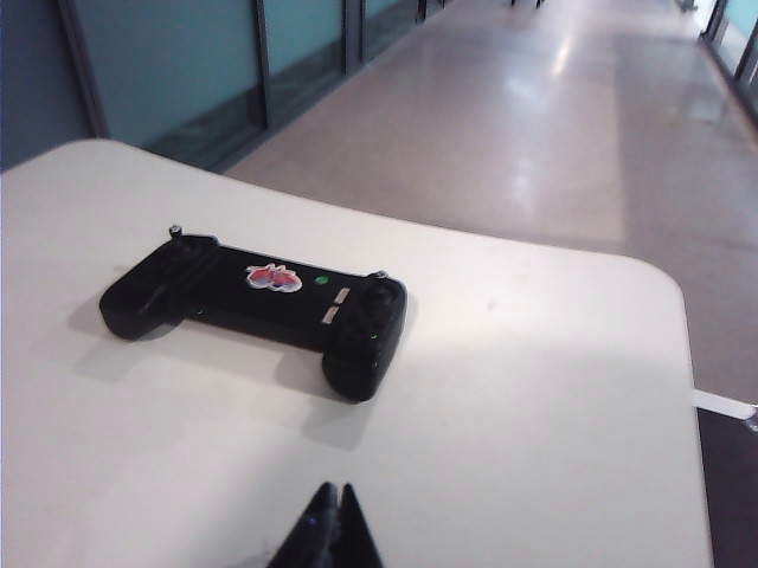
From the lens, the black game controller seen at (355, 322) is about 0.39 m away.
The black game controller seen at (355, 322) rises 0.04 m from the table.
